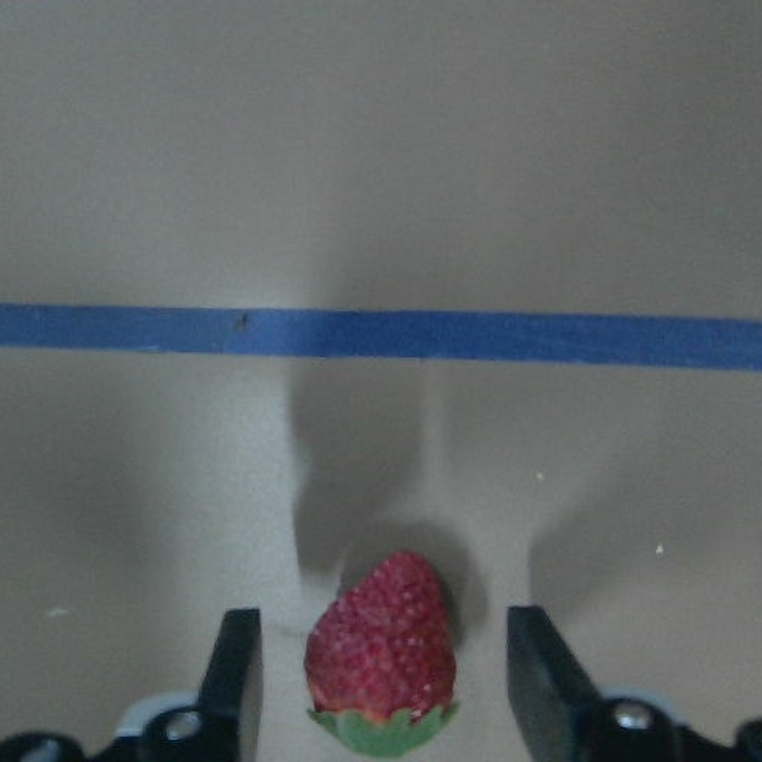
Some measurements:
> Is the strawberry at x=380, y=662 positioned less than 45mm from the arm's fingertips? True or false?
true
